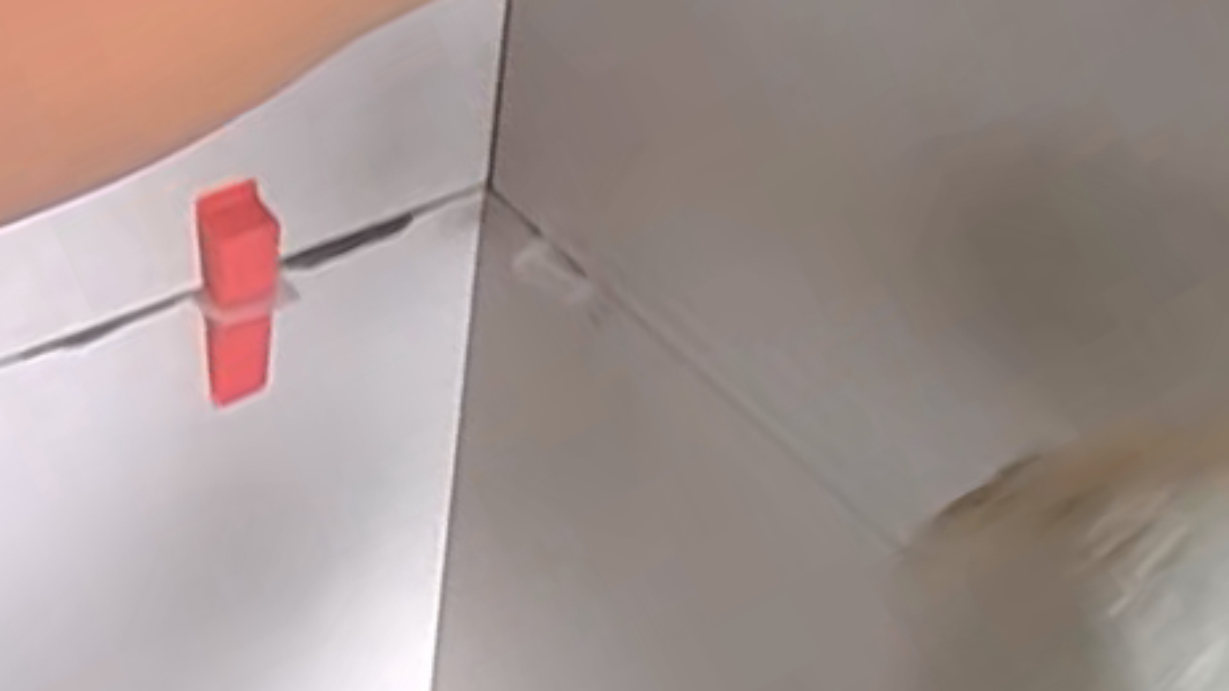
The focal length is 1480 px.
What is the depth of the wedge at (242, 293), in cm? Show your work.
Edges: (232, 182), (249, 397)
Actual size ~ 7.0 cm
Apparent size = sqrt((249 - 232)**2 + (397 - 182)**2) = 216 px
Distance = focal length * actual size / apparent size = 1480 * 7.0 / 216 = 48.0 cm
